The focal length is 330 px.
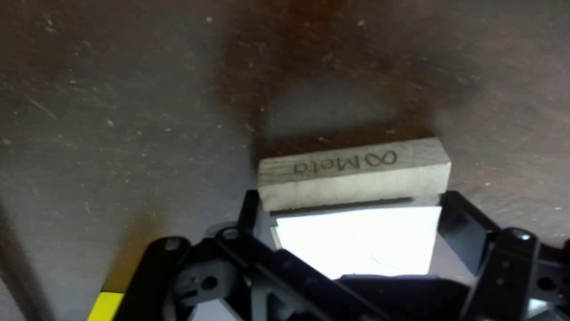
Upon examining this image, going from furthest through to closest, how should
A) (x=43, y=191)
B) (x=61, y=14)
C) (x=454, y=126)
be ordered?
(x=43, y=191), (x=454, y=126), (x=61, y=14)

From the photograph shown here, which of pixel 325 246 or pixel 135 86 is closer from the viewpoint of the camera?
pixel 135 86

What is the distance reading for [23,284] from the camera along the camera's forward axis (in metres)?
0.227

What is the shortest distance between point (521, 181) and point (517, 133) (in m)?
0.034

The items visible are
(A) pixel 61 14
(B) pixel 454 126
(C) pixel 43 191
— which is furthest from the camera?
(C) pixel 43 191

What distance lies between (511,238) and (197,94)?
0.125 m

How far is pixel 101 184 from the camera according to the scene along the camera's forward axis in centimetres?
16.4

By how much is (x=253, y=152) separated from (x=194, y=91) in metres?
0.038

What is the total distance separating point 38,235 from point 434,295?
0.214 metres

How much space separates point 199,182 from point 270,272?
87 millimetres

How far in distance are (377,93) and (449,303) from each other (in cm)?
7.8

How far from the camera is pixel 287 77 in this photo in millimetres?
125

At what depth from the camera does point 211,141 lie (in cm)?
14.5

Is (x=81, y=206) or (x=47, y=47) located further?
(x=81, y=206)

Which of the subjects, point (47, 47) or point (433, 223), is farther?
point (433, 223)

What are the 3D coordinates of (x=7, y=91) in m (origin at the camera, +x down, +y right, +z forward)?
(-0.028, -0.109, 0.128)

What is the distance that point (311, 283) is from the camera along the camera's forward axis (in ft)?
0.275

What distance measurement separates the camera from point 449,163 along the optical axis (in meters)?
0.131

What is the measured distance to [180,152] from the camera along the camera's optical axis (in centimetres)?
14.9

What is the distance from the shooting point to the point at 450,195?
0.484 ft

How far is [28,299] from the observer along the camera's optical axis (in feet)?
0.784

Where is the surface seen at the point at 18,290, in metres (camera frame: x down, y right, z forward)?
(0.089, -0.185, 0.226)

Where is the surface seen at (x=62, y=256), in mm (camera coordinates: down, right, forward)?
(60, -142, 207)
